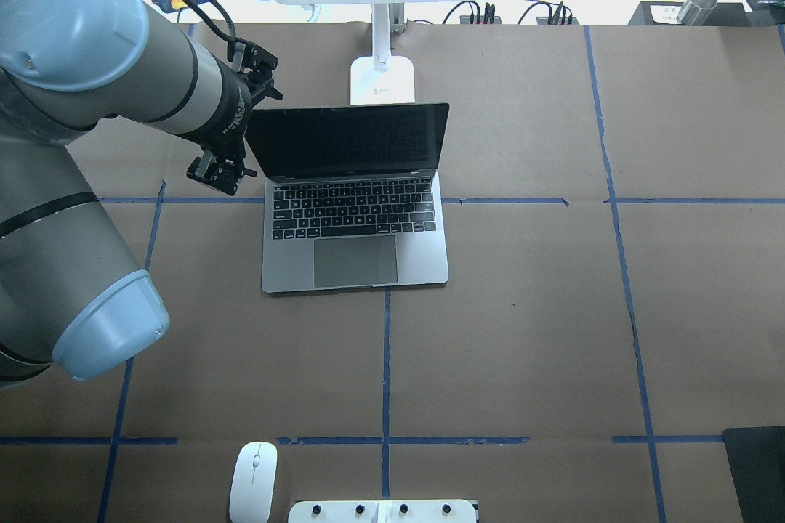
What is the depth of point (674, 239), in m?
0.88
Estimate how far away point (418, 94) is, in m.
0.98
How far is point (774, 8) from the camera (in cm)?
117.0
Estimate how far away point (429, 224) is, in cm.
87.6
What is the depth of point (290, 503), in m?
0.72
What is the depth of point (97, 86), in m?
0.30
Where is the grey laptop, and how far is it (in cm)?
(349, 195), 89.3 cm
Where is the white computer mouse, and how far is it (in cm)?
(253, 484), 71.0 cm
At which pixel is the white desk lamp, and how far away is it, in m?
(383, 77), 0.968 m
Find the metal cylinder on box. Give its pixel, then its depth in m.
(692, 12), 1.077 m
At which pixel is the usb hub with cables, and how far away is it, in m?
(488, 17), 1.128 m
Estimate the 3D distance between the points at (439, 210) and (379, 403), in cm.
34.0
